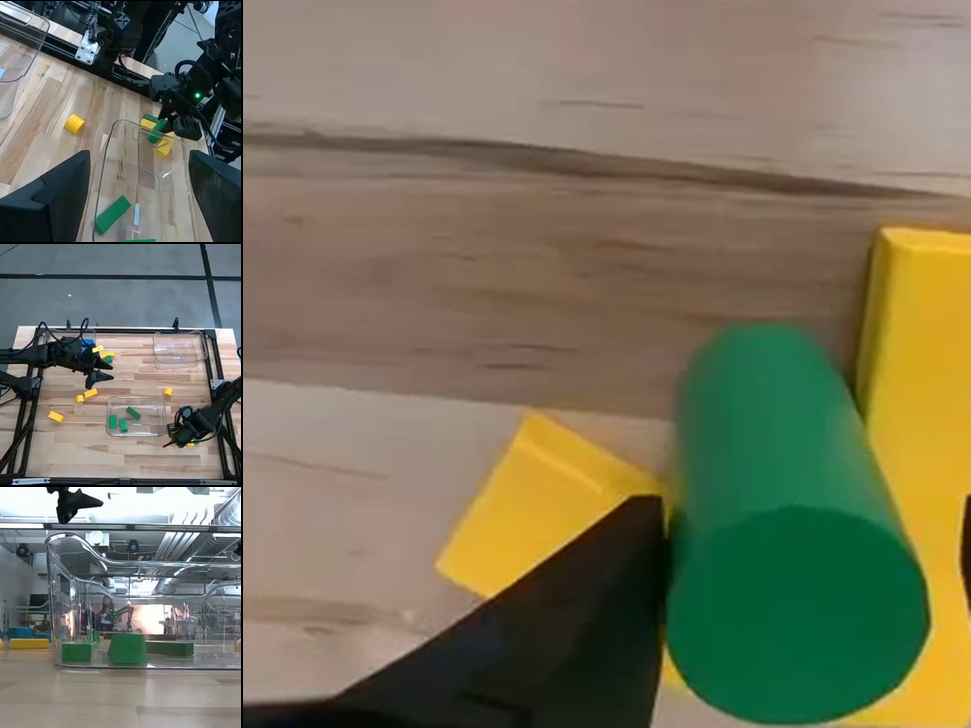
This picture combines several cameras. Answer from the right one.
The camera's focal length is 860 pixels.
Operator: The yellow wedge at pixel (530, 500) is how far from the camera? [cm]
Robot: I'd estimate 14.4 centimetres.
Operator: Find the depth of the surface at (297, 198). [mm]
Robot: About 143 millimetres.
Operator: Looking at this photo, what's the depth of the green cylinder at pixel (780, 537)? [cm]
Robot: Roughly 8.8 centimetres from the viewpoint.
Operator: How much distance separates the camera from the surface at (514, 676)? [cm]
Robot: It's 6.4 centimetres away.
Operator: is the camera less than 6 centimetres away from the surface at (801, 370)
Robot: no
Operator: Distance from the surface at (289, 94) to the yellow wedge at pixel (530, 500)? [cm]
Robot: Best guess: 7.1 centimetres.
